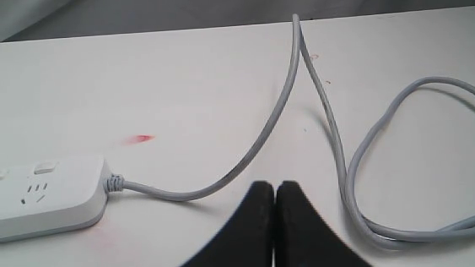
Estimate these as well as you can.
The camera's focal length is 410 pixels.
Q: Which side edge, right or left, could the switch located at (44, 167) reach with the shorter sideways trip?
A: left
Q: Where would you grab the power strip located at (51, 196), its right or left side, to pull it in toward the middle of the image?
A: right
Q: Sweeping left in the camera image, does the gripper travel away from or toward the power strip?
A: toward
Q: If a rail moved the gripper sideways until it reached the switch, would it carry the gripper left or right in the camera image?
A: left
